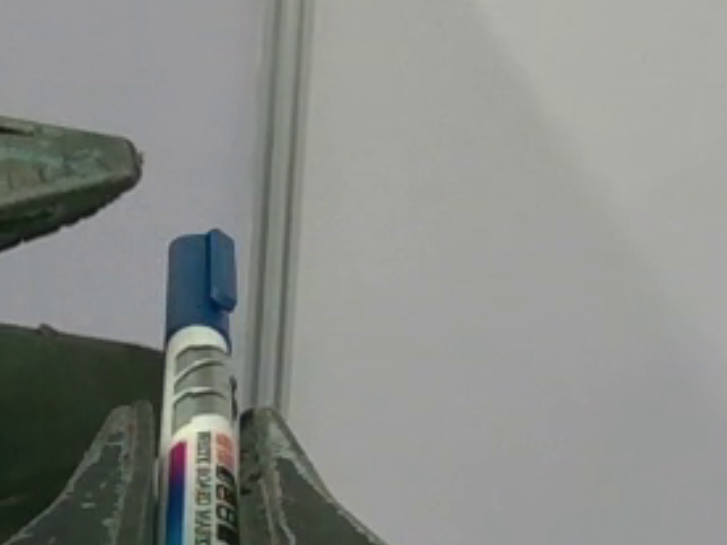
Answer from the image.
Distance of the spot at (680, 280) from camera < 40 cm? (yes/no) no
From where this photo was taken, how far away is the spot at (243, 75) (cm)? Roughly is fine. about 95 cm
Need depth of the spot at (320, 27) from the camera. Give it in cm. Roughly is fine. about 94 cm
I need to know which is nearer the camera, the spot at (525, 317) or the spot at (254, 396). the spot at (525, 317)
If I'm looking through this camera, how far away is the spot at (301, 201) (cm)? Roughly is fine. about 96 cm
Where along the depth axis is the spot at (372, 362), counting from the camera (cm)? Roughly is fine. about 92 cm
